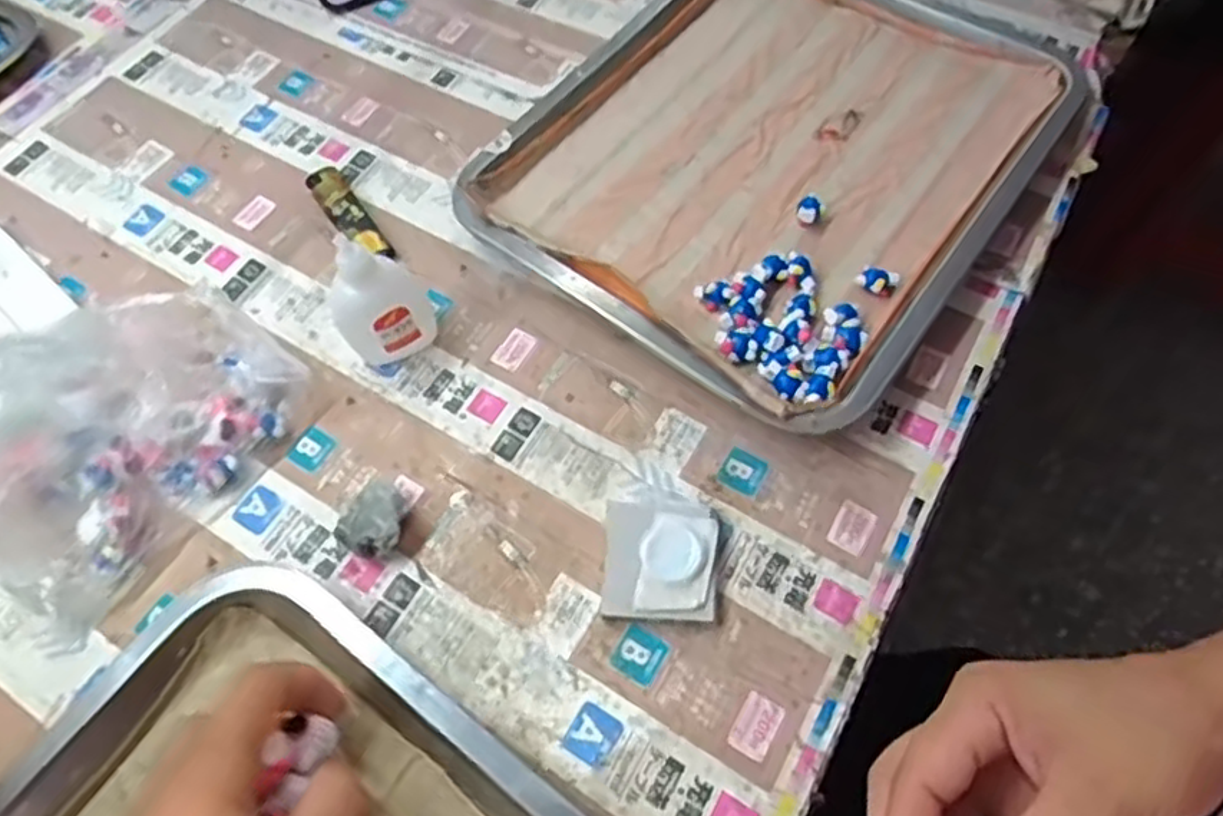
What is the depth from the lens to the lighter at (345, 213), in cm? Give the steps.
Edge pixels: (325, 166), (387, 258)
True span parallel to the image plane: about 6.5 cm
Span in pixels = sqrt((387 - 325)^2 + (258 - 166)^2) = 111 px
Focal length: about 840 px
Depth = focal length * true span / span in pixels = 840 * 6.5 / 111 = 49.2 cm
